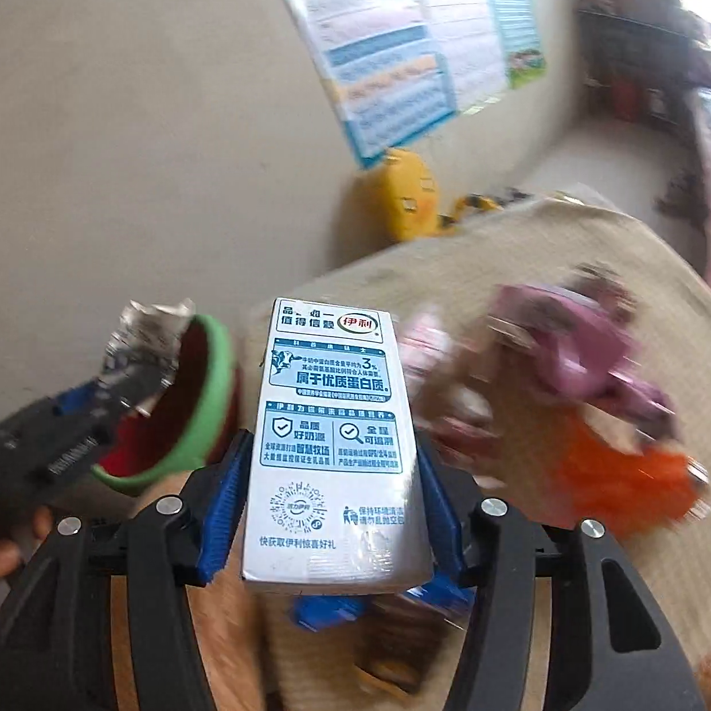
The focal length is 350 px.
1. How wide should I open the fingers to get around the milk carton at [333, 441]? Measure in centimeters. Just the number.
5.0
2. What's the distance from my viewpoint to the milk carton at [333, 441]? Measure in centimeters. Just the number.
10.5
